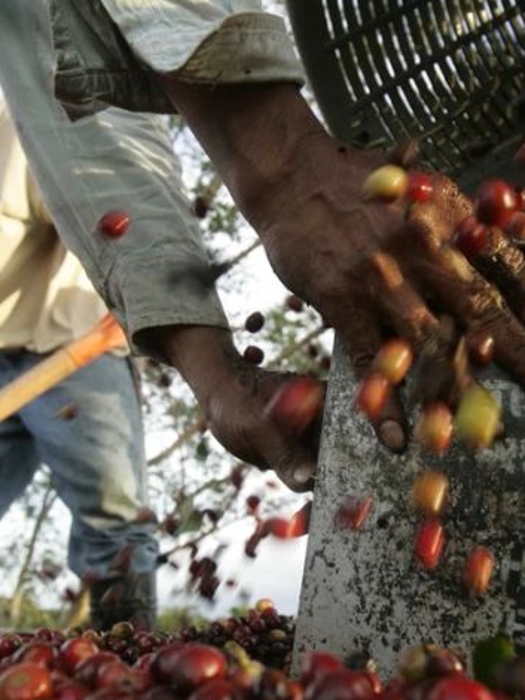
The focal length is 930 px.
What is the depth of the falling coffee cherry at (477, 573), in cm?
47.6
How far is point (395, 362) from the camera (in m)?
0.461
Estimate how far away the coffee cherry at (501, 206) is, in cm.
46.7
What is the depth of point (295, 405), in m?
0.555
